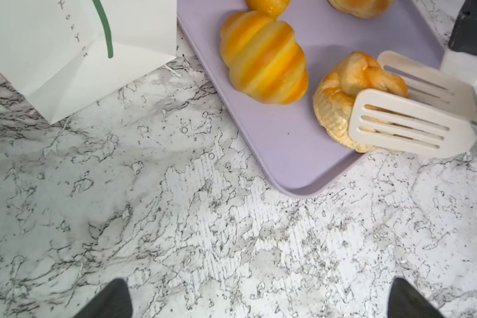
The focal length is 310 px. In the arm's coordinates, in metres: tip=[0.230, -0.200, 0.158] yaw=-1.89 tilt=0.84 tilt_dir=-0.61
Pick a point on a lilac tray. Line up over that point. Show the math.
Lilac tray: pixel (278, 148)
Spot straight below the gripper: (192, 258)
Gap right in the picture ≈ 0.072 m
Gap up in the picture ≈ 0.085 m
Picture right, in the arm's axes = (cos(yaw), sin(yaw)) = (cos(-1.89), sin(-1.89)) = (-0.314, -0.949)
Picture up, in the arm's axes = (-sin(yaw), cos(yaw)) = (0.949, -0.314)
Move = gap right × picture right + gap up × picture up = 0.072 × (-0.314, -0.949) + 0.085 × (0.949, -0.314) = (0.058, -0.095) m
Target = tip + move = (0.230, -0.200) + (0.058, -0.095) = (0.288, -0.295) m
Distance to move = √(0.058² + (-0.095)²) = 0.111 m
Already lined up (within 0.02 m)? 0.111 ≥ 0.02, so no
